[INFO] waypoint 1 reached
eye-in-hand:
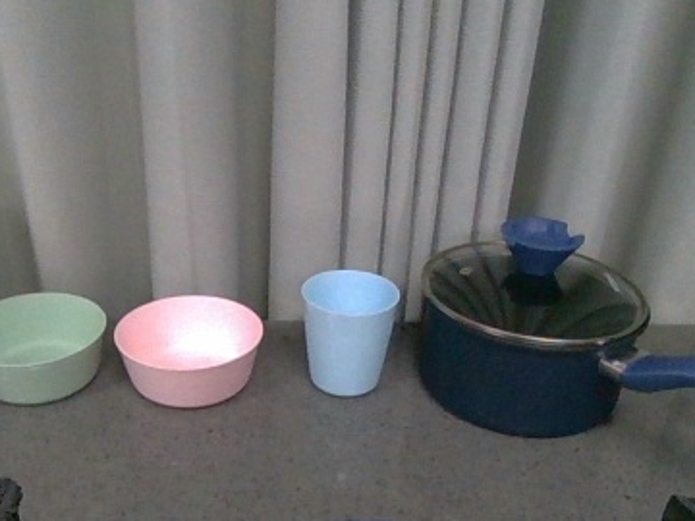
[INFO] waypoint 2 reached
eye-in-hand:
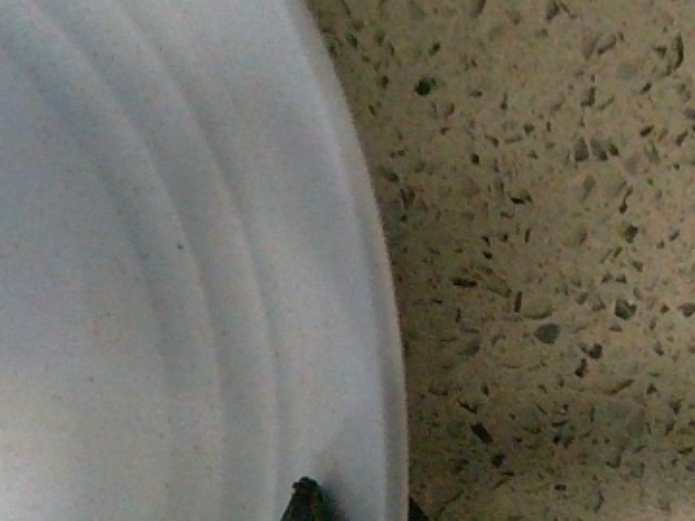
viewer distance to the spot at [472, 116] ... 10.7 cm
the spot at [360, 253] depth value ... 8.6 cm
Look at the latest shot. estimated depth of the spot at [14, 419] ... 11.0 cm
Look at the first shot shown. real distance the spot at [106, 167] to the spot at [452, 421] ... 36.0 cm
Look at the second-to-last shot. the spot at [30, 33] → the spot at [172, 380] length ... 28.4 cm
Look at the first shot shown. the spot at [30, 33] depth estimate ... 57.9 cm
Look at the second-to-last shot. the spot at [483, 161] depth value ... 66.9 cm
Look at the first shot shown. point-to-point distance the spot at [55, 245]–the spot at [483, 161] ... 37.4 cm
